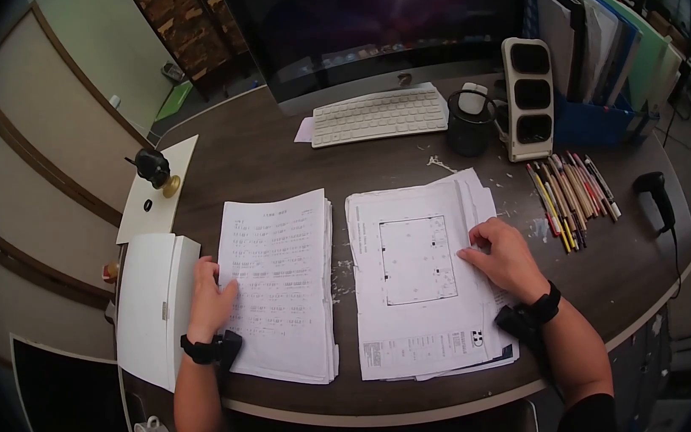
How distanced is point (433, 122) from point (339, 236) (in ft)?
0.957

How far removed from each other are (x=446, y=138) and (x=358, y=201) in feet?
0.728

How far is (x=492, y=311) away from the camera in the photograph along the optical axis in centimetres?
31.9

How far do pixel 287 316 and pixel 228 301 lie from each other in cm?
10.0

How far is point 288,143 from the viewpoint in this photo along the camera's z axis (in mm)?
560

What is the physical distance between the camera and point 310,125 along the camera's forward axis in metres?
0.567

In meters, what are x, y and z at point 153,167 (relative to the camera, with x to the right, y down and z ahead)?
(-0.445, -0.106, 0.473)

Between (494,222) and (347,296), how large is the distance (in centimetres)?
25.2

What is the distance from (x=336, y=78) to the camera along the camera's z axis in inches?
26.60

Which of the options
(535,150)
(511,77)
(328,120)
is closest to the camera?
(511,77)

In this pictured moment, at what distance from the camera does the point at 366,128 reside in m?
0.508

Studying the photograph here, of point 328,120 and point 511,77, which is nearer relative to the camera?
point 511,77

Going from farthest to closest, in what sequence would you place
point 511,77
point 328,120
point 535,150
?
point 328,120
point 535,150
point 511,77

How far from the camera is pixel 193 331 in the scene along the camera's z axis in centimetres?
30.8

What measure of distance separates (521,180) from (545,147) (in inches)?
3.56

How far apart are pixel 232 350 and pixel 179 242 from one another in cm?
23.6

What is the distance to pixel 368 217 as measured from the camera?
1.373 feet

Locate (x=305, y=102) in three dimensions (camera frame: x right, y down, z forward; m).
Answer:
(-0.080, -0.225, 0.477)

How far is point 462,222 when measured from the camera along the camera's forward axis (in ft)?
1.257

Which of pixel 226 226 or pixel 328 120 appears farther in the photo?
pixel 328 120

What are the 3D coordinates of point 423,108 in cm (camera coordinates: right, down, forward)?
(16.1, -22.3, 48.9)

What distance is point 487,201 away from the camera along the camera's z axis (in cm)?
39.3
